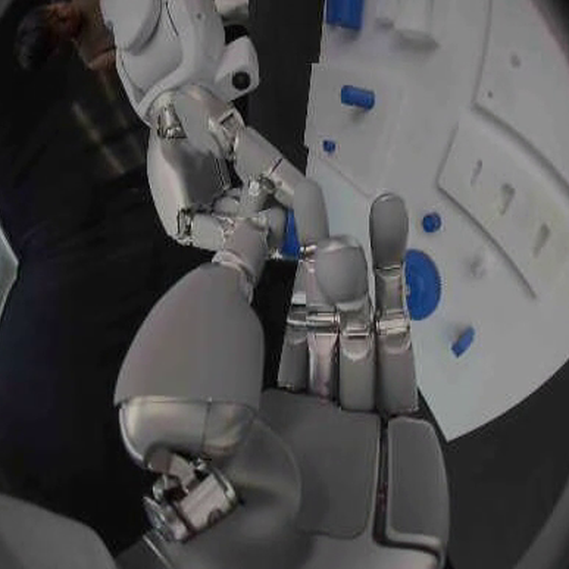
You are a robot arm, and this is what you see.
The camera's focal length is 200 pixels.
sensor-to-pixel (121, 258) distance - 816 mm
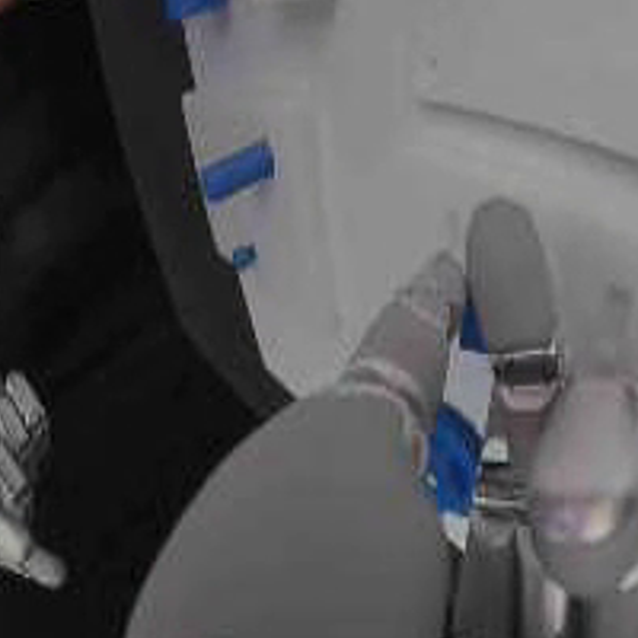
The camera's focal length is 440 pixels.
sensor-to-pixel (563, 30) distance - 91 mm
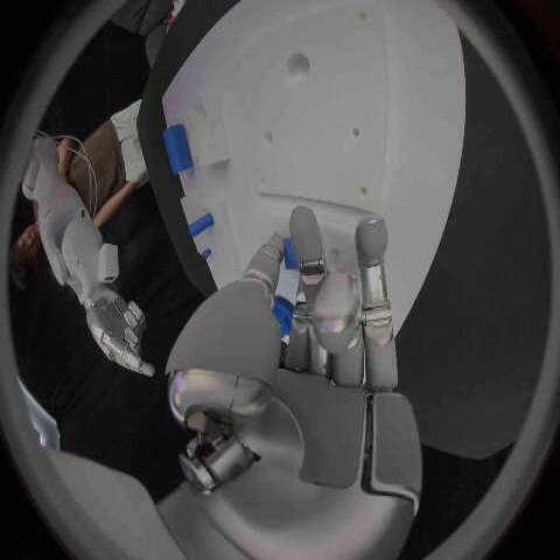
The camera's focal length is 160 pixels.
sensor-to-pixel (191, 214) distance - 249 mm
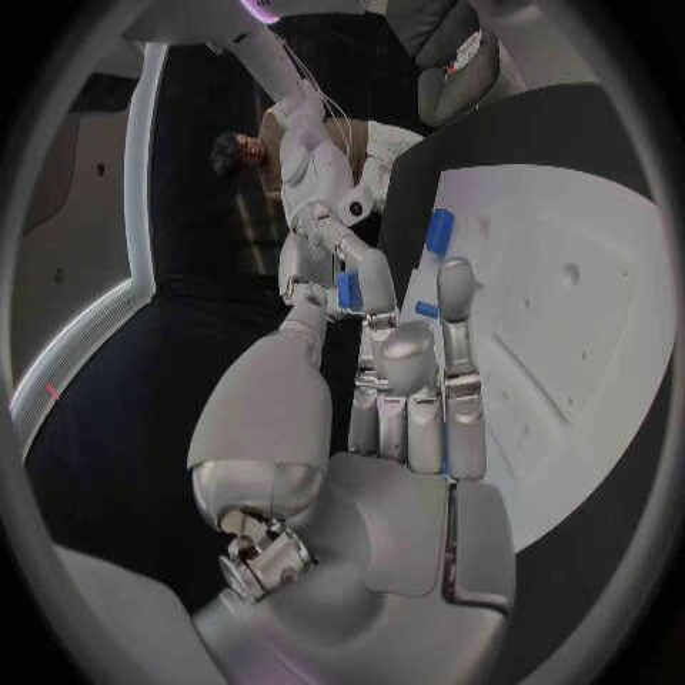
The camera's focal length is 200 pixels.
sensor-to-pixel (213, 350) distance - 998 mm
